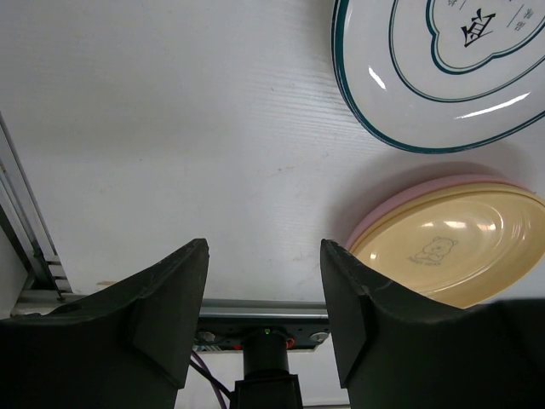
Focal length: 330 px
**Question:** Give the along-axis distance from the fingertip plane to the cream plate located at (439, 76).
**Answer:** 5.0 inches.

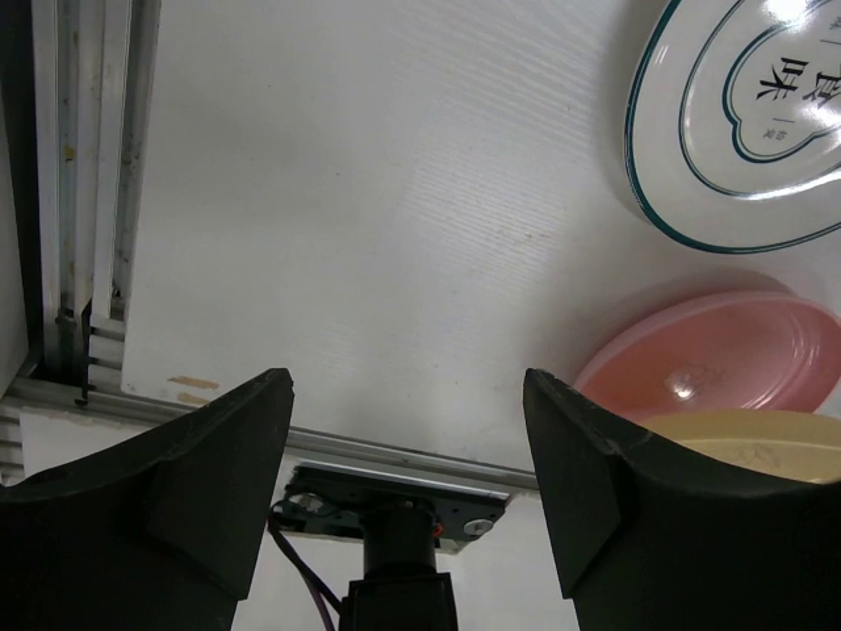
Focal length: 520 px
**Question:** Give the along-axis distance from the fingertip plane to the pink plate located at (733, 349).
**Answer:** 5.2 inches.

